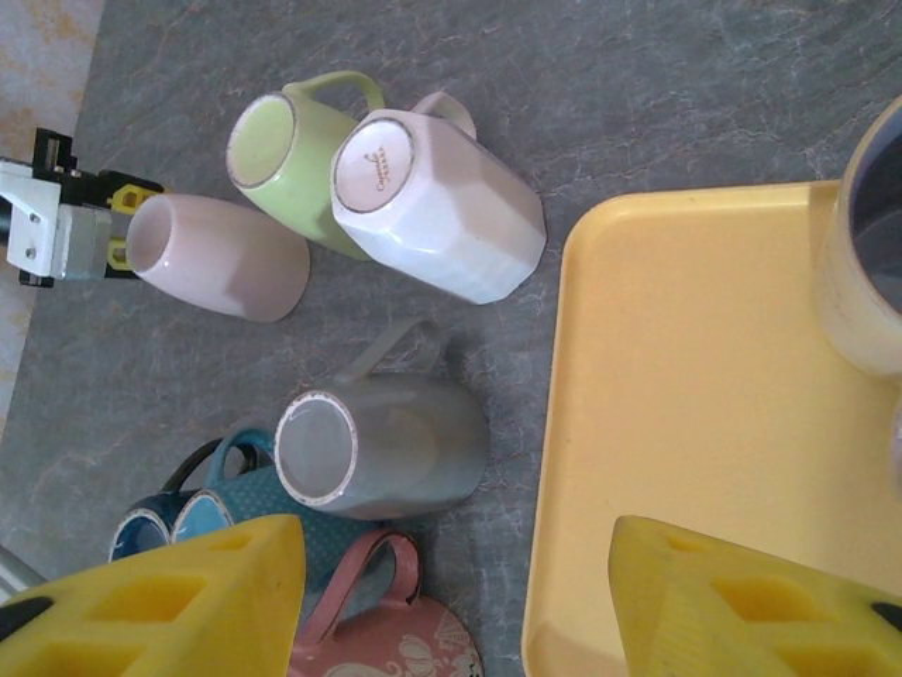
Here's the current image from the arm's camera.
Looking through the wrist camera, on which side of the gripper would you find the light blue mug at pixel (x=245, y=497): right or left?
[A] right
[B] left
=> B
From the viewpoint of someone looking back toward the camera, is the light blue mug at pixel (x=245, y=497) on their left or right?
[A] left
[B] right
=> B
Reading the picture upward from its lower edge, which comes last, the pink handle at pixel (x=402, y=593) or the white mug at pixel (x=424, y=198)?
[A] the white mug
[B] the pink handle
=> A
